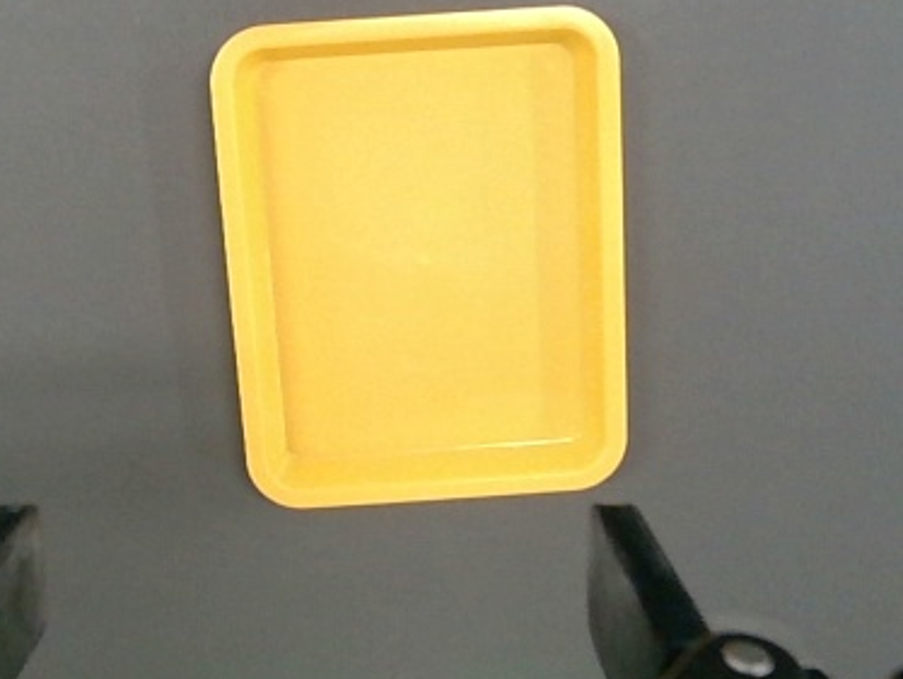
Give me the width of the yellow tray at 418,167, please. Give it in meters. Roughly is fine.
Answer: 0.27
